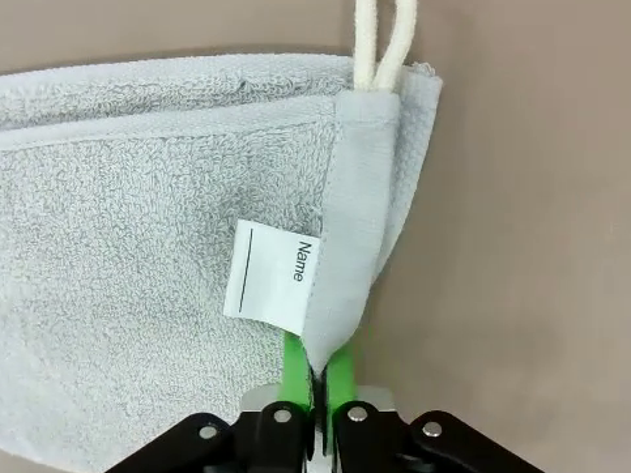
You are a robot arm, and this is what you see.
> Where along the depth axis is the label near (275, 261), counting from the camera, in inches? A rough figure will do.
5 in
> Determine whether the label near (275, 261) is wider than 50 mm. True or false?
false
